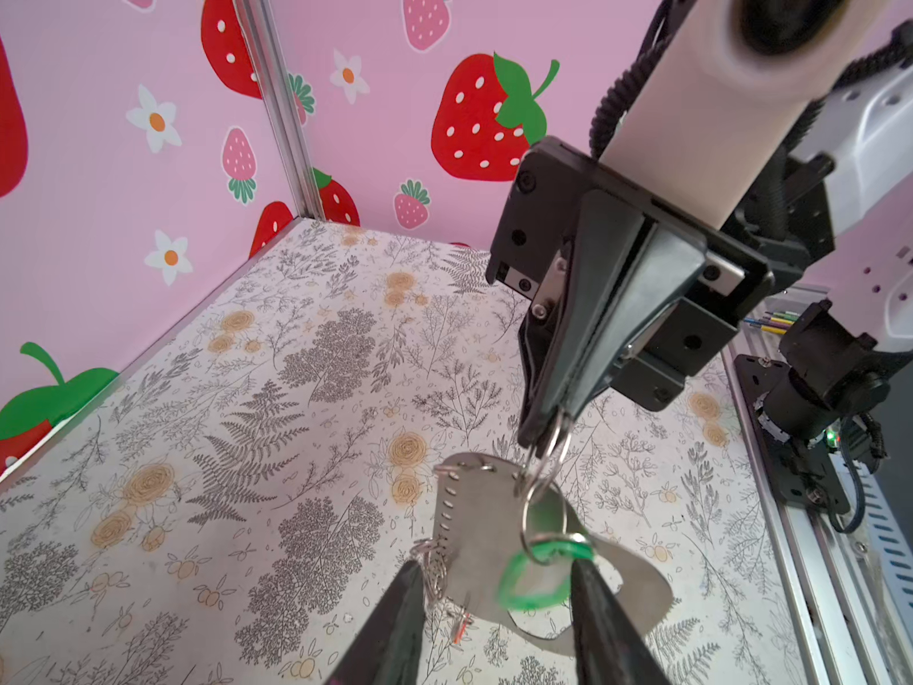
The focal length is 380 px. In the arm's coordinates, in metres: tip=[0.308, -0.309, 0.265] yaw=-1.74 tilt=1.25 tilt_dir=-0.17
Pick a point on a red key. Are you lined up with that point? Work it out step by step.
Red key: at (461, 629)
Where the gripper would land if lowered vertically: below the image
Error right in the image: about -0.023 m
Error up in the image: about 0.040 m
Image right, in the arm's axes = (cos(yaw), sin(yaw)) = (cos(-1.74), sin(-1.74)) = (-0.168, -0.986)
Image up, in the arm's axes = (-sin(yaw), cos(yaw)) = (0.986, -0.168)
Move = error right * image right + error up * image up = -0.023 * (-0.168, -0.986) + 0.040 * (0.986, -0.168) = (0.043, 0.016) m
Target = tip + move = (0.308, -0.309) + (0.043, 0.016) = (0.351, -0.293) m
Length of the move = sqrt(0.043^2 + 0.016^2) = 0.046 m
Lined up (within 0.02 m)? 0.046 >= 0.02, so no
